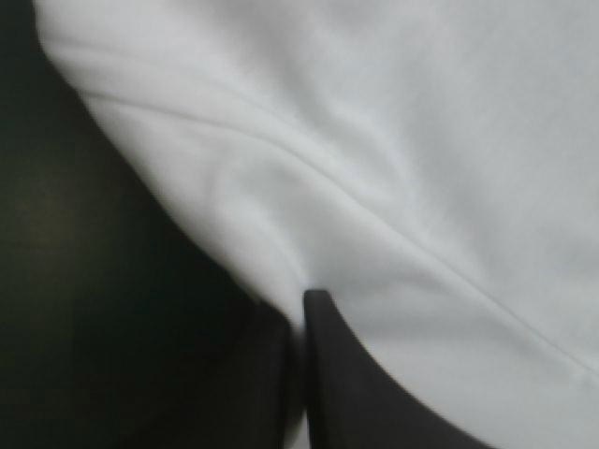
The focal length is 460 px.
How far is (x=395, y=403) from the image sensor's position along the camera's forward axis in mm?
69

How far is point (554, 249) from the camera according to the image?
5.28 inches

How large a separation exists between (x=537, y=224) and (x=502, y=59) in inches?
1.86

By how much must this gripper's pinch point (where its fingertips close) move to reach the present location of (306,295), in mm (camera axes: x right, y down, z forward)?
(1, -9, -8)

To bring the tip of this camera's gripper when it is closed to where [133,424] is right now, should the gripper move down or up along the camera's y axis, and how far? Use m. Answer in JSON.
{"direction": "down", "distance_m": 0.026}

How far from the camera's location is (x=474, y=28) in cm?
12.3

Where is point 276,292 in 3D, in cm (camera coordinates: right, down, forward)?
(-0.4, 2.1, 10.8)

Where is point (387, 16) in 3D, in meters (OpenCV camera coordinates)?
(0.023, -0.046, 0.116)

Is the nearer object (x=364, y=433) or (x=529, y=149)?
(x=364, y=433)

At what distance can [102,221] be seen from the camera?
0.371 feet

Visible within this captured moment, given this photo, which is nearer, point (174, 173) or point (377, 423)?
point (377, 423)

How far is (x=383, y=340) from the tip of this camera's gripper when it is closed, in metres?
0.024

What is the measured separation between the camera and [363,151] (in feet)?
0.390

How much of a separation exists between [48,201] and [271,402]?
0.246 ft

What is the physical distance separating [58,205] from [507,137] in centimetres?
11.8

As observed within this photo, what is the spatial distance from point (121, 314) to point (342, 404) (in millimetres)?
69

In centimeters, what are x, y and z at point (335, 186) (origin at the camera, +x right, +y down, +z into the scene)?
(1.0, -0.4, 11.6)

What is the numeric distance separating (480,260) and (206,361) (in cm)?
7.9

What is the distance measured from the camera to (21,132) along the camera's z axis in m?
0.109

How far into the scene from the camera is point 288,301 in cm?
10.6

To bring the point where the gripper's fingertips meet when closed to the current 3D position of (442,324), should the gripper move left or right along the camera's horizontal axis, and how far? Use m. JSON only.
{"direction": "right", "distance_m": 0.038}

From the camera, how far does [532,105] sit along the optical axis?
0.129 m

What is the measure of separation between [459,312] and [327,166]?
5.5cm

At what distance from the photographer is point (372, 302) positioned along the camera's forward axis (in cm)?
12.2
